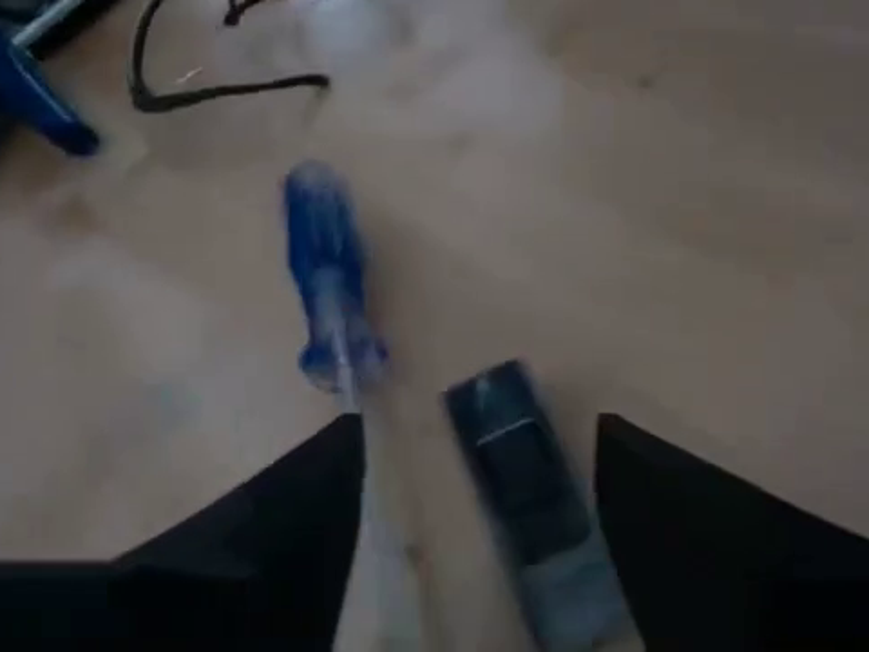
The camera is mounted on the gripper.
- Work out how far the gripper fingertips are from the blue-handled screwdriver located at [332, 272]. (in m) Format: JSON
- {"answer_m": 0.093}
